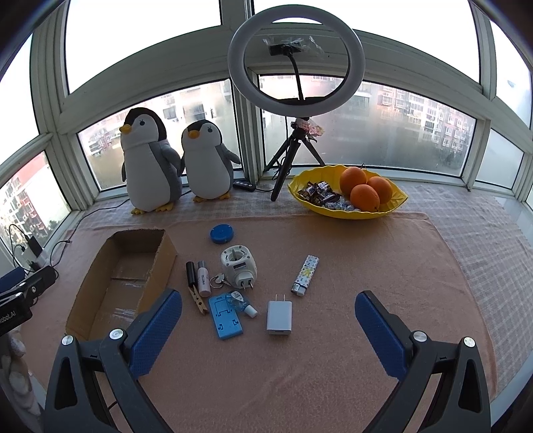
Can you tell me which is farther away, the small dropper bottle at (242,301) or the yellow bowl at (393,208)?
The yellow bowl.

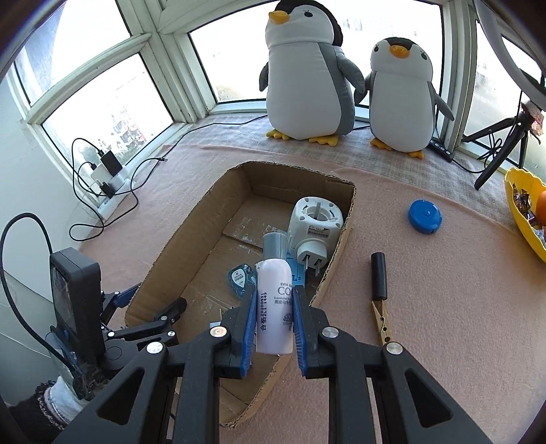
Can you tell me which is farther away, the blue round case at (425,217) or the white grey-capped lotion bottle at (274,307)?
The blue round case.

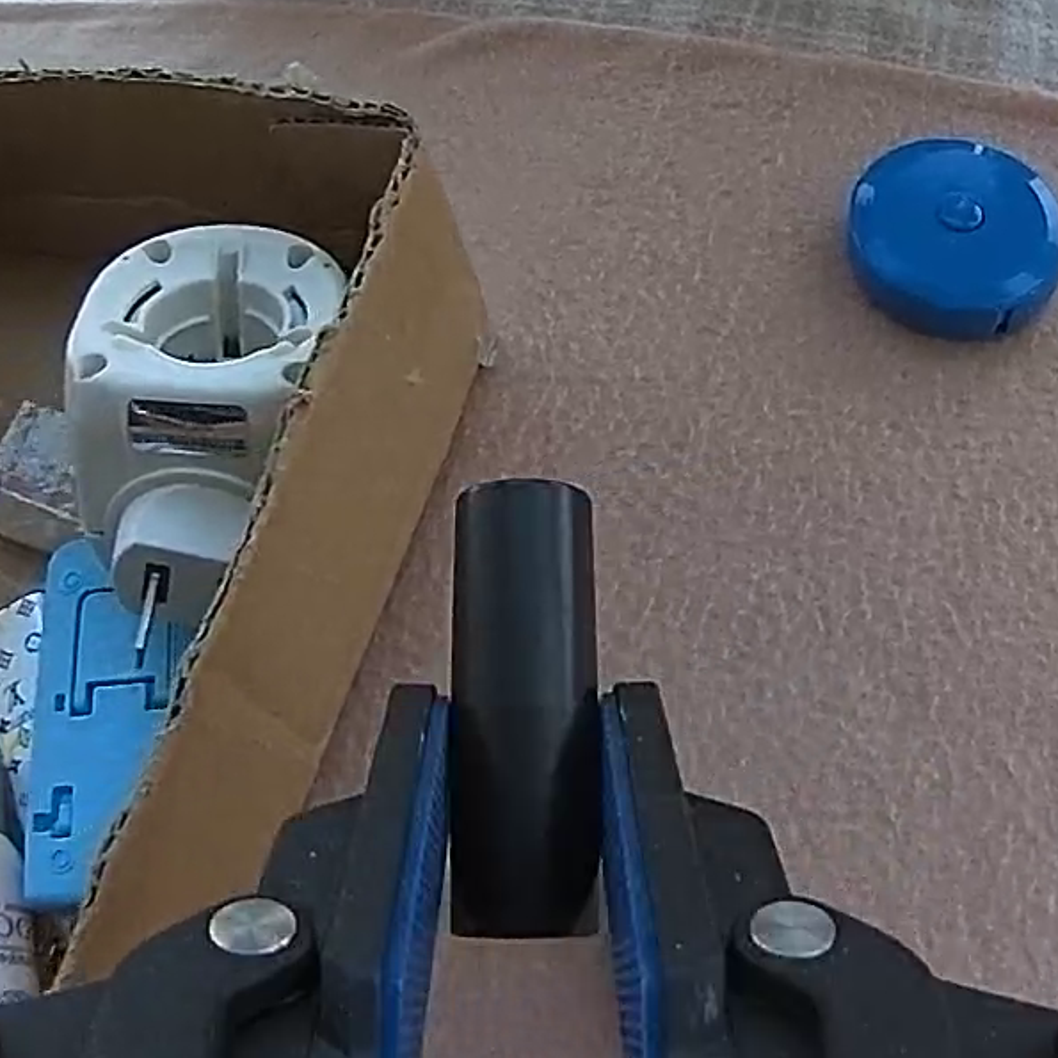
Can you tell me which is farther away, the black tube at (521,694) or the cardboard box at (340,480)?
The cardboard box.

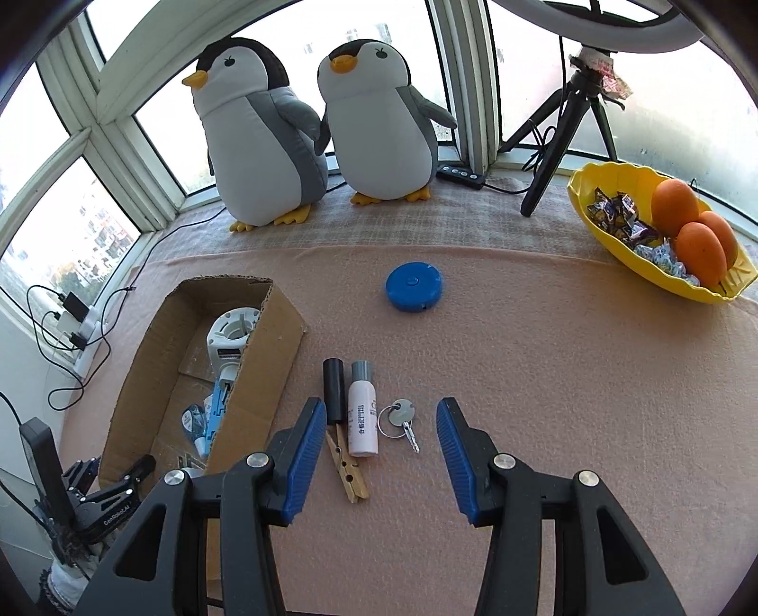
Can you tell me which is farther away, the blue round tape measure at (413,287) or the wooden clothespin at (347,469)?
The blue round tape measure.

